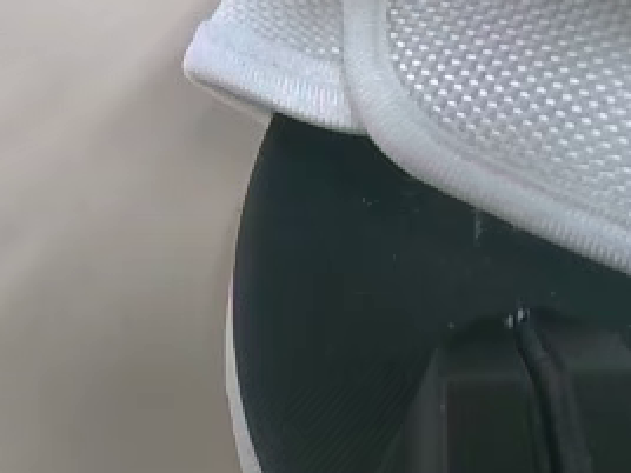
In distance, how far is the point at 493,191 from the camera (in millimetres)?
98

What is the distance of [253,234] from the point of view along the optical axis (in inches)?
4.50

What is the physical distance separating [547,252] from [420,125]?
1.9cm

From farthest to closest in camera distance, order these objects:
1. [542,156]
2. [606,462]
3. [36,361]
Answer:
[36,361]
[542,156]
[606,462]

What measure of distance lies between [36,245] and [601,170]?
0.382ft

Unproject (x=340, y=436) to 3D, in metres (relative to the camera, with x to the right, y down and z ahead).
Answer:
(0.003, 0.021, 0.098)

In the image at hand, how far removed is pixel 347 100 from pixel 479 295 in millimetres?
29

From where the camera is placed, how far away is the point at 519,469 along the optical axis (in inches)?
2.40

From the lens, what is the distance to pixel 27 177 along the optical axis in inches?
7.61

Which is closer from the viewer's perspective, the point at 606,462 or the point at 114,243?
the point at 606,462

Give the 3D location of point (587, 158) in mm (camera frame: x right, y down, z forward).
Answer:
(28, -8, 94)

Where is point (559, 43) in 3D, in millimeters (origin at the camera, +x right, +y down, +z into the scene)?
(26, -20, 97)

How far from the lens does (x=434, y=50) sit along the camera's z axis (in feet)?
0.334

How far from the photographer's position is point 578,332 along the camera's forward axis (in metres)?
0.076

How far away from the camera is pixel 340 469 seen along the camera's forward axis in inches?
3.80

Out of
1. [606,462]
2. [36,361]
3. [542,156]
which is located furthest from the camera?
[36,361]

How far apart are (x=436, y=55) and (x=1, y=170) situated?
0.122 m

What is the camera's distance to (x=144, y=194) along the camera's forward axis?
181 mm

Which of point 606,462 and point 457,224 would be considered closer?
point 606,462

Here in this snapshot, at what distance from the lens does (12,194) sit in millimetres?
191

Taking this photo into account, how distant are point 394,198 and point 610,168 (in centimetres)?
2.7

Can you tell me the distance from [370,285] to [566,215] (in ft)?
0.076
